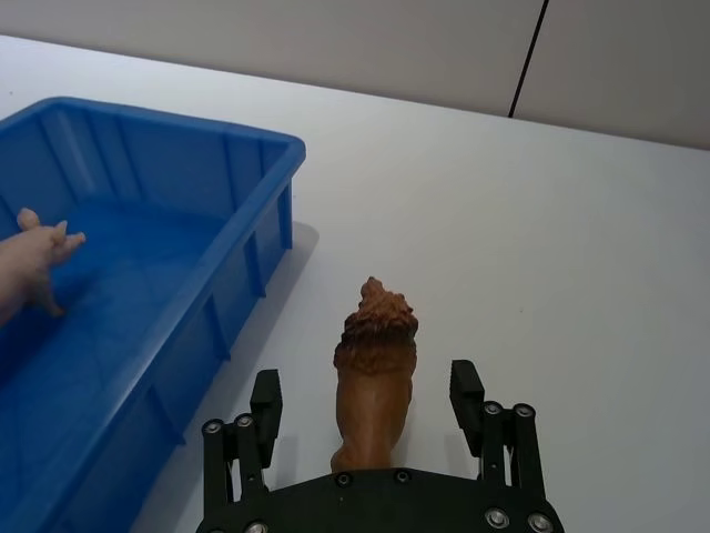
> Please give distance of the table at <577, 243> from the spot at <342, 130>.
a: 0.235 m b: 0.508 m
a: 0.235 m
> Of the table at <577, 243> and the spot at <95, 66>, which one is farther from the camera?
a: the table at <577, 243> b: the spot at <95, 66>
b: the spot at <95, 66>
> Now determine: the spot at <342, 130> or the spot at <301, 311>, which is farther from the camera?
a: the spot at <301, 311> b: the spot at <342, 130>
b: the spot at <342, 130>
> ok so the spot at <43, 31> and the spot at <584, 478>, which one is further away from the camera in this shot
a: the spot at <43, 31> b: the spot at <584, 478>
a: the spot at <43, 31>
